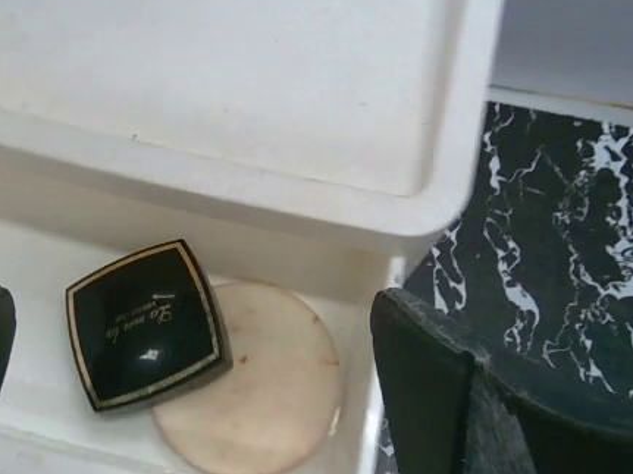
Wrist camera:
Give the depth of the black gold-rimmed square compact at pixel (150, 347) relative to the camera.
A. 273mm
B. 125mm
A
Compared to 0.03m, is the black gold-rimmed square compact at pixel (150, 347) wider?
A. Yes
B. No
A
